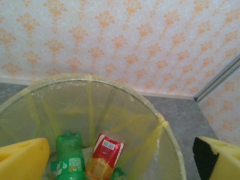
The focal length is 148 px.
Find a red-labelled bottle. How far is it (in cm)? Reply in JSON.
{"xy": [105, 155], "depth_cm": 29.4}
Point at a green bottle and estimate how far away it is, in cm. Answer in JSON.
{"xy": [69, 157], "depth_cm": 31.3}
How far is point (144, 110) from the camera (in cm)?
26.8
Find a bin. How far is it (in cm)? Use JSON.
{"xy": [123, 108], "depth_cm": 29.6}
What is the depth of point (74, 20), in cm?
44.4
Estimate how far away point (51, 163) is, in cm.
36.5
